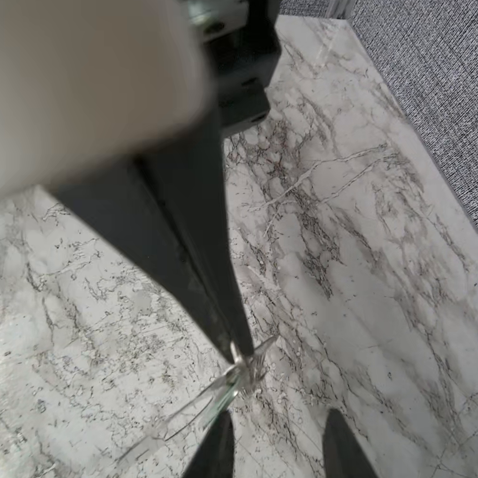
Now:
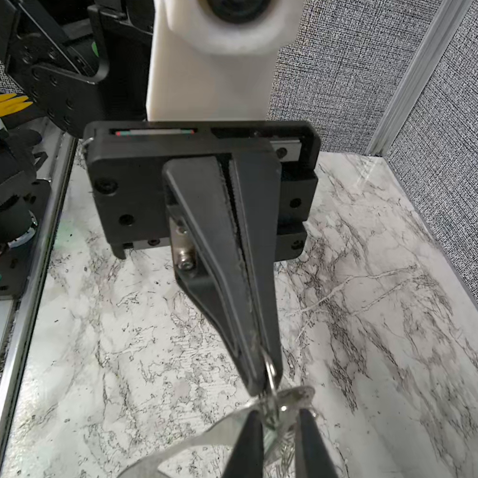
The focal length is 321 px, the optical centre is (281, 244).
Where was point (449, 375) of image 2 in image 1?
[421, 251]
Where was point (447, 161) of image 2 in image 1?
[420, 17]
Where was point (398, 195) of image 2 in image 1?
[365, 65]
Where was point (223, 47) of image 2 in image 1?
out of view
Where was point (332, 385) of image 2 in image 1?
[306, 276]
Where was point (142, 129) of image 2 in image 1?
moved
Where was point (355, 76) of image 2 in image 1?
out of view
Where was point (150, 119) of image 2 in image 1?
out of view
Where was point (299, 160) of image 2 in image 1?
moved
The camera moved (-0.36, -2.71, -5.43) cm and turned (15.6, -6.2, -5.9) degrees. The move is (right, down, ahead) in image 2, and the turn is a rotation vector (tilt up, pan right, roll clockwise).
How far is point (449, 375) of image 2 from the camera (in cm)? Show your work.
In image 1: (421, 251)
Lens distortion: small, but non-square pixels can throw off triangulation
Depth ≈ 50.1 cm
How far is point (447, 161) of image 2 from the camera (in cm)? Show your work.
In image 1: (420, 17)
Lens distortion: small, but non-square pixels can throw off triangulation
Depth ≈ 71.4 cm
